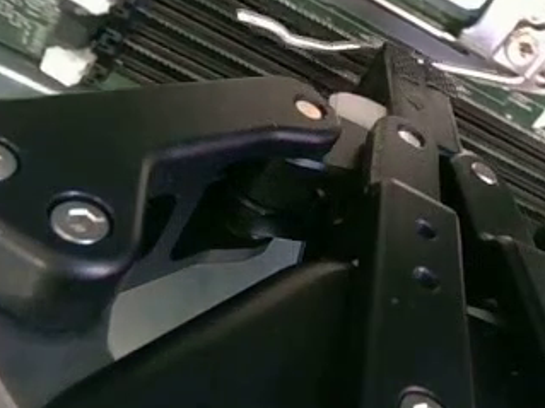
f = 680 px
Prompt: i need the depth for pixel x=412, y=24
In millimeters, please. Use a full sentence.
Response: Along the camera's viewing axis, pixel x=412, y=24 is 157 mm out.

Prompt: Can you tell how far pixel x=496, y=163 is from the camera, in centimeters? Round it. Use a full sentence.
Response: The range from the camera to pixel x=496, y=163 is 18 cm.

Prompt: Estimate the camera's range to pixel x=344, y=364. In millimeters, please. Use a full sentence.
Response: In this image, the depth of pixel x=344, y=364 is roughly 73 mm.

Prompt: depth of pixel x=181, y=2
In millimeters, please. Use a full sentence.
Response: The z-distance from the camera to pixel x=181, y=2 is 162 mm.

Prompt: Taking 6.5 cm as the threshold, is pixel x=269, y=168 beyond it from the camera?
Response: yes

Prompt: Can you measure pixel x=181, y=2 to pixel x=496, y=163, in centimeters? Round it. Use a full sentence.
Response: A string stretched from pixel x=181, y=2 to pixel x=496, y=163 would measure 9 cm.

